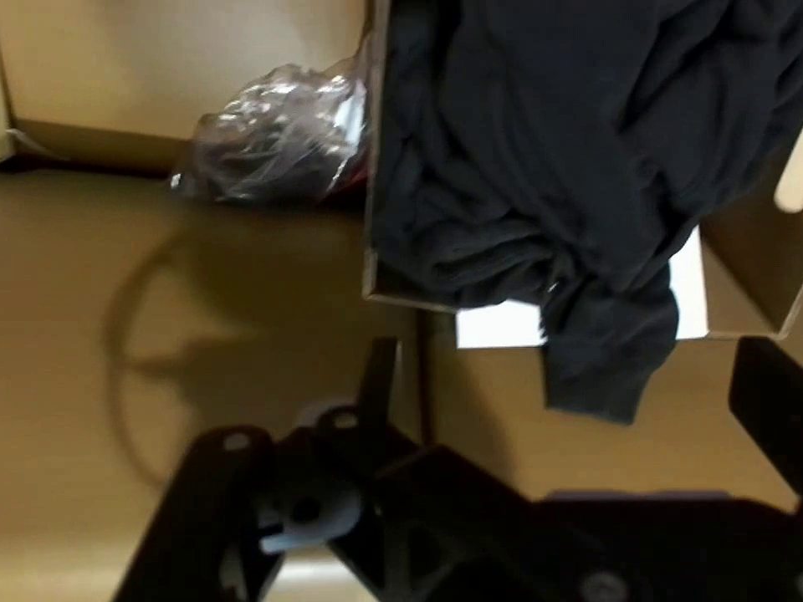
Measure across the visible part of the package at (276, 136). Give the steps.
Actual span ~ 13.6 cm
Edges: (258, 80), (300, 205)
Span in the image = sqrt((300 - 258)**2 + (205 - 80)**2) = 132 px
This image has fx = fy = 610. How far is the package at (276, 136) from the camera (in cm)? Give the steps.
Depth = focal length * actual span / span in the image = 610 * 13.6 / 132 = 62.8 cm
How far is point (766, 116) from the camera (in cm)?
43.1
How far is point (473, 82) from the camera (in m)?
0.397
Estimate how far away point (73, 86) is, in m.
0.640
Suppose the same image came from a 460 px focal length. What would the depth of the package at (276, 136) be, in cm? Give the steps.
Depth = focal length * actual span / span in the image = 460 * 13.6 / 132 = 47.4 cm
